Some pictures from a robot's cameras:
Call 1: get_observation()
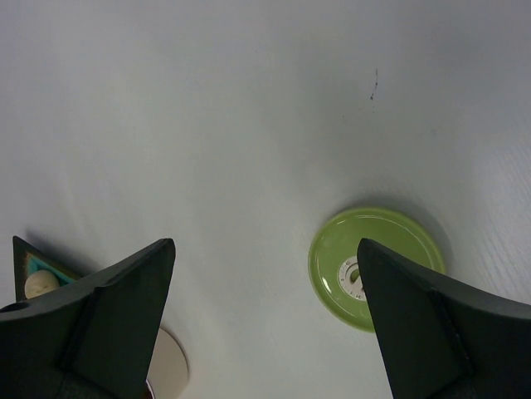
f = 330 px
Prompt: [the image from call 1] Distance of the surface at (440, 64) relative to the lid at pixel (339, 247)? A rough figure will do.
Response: 0.17 metres

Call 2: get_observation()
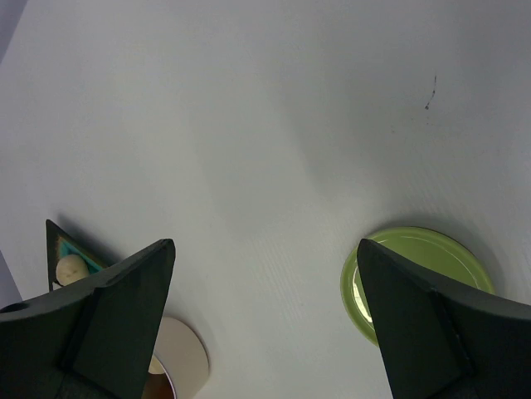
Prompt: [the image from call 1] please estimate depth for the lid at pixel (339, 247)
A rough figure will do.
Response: 0.29 metres

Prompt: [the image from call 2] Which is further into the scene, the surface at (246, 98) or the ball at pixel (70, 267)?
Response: the ball at pixel (70, 267)

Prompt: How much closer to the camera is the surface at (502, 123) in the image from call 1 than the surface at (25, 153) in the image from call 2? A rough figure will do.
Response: 0.35 metres

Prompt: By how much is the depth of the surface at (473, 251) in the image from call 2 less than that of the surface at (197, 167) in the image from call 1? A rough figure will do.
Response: 0.12 metres

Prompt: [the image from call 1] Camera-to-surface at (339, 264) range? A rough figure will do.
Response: 0.30 metres

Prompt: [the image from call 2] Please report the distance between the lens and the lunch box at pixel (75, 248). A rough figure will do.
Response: 0.53 metres

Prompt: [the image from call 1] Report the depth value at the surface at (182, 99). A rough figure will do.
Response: 0.35 metres

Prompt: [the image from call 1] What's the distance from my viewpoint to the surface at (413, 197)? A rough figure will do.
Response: 0.27 metres

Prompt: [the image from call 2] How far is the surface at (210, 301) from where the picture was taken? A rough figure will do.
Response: 0.41 metres

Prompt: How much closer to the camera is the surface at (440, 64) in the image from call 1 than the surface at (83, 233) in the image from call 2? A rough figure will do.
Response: 0.30 metres

